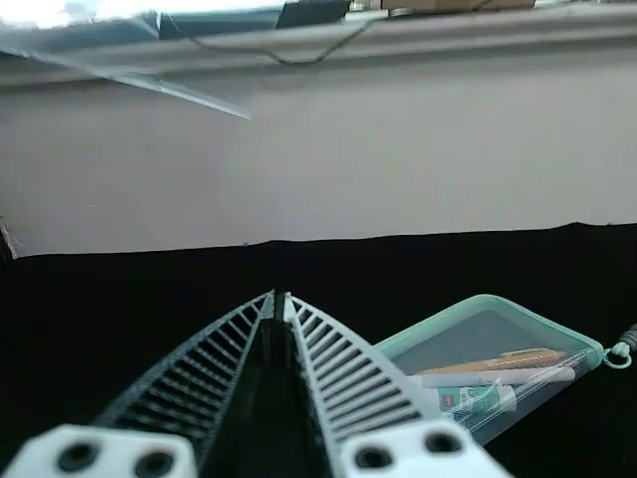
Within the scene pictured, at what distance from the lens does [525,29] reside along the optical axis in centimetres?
49.0

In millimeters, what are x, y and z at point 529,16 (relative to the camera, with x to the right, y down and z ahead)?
(233, -228, 480)

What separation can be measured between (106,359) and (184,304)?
0.088 meters

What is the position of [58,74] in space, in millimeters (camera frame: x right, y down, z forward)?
(-288, -182, 522)

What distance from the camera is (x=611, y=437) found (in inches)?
13.27

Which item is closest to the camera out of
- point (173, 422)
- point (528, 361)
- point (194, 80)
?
point (173, 422)

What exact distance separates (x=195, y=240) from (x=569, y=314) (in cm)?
46.0

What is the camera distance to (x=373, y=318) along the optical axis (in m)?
0.442

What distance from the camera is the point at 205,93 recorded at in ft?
1.746

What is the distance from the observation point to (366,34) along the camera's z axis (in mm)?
485

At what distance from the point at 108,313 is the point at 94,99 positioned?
0.866 feet

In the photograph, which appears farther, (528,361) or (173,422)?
(528,361)

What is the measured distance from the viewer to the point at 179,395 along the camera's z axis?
0.302ft

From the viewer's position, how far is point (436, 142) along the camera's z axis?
1.873 feet

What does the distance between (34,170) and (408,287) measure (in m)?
0.502

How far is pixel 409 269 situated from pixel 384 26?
0.262 m

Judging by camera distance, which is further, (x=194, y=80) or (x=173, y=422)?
(x=194, y=80)

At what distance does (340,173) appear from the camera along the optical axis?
596mm

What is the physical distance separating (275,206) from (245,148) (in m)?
0.089

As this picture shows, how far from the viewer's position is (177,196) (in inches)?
24.11

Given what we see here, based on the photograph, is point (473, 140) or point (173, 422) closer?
point (173, 422)

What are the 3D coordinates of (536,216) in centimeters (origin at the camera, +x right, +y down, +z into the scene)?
(31.8, -2.2, 63.2)

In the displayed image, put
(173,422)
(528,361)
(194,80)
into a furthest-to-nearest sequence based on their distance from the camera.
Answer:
(194,80), (528,361), (173,422)
